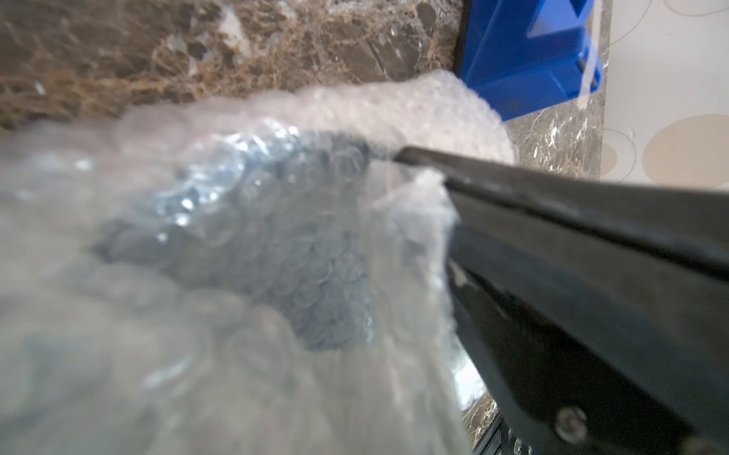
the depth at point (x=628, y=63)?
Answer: 405 mm
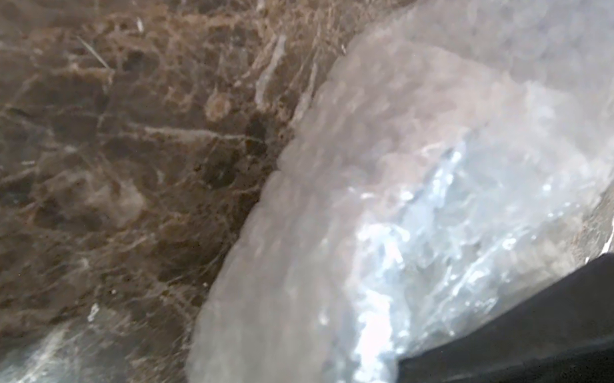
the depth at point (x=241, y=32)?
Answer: 136 mm
